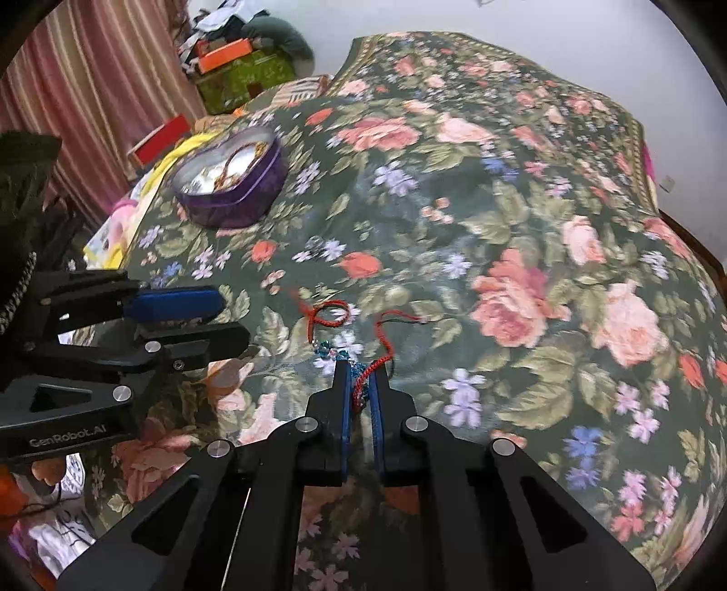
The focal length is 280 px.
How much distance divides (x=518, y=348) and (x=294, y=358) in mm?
108

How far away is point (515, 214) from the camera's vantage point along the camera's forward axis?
14.3cm

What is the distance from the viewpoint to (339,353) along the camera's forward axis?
13.1 cm

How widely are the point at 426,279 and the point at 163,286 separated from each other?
6.63 inches

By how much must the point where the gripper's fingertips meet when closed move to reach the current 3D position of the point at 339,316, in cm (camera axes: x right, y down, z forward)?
(-0.9, -2.9, 1.2)

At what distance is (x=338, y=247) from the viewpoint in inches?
6.62

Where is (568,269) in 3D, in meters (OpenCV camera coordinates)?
(0.124, -0.018, 0.127)

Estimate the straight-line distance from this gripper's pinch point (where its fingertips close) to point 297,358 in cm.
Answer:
3.0

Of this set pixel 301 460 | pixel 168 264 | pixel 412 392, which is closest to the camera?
pixel 301 460

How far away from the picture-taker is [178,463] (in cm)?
10.3

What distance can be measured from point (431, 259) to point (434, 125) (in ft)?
0.43

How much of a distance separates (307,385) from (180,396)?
0.07 meters

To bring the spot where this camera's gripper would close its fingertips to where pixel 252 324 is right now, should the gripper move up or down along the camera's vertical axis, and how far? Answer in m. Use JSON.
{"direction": "up", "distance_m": 0.024}

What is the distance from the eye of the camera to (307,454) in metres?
0.07

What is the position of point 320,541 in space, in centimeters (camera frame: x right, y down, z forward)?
(-1.4, 9.9, 8.3)

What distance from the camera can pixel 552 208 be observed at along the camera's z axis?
0.449ft

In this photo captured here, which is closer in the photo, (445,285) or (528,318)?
(528,318)

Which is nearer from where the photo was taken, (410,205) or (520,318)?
(520,318)

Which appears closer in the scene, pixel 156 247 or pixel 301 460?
pixel 301 460

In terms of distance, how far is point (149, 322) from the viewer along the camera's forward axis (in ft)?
0.38

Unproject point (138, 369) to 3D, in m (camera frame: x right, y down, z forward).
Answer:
(-0.076, 0.024, 0.076)

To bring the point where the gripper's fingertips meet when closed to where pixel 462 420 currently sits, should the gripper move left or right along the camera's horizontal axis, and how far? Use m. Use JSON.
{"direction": "right", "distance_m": 0.046}

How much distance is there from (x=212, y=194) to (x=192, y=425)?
141 millimetres

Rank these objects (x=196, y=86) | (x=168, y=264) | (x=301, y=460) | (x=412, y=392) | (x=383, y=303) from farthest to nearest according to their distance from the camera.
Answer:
(x=196, y=86) → (x=168, y=264) → (x=383, y=303) → (x=412, y=392) → (x=301, y=460)

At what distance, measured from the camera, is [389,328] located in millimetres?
136

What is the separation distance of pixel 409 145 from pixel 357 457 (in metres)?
0.19

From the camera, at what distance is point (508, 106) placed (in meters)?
0.35
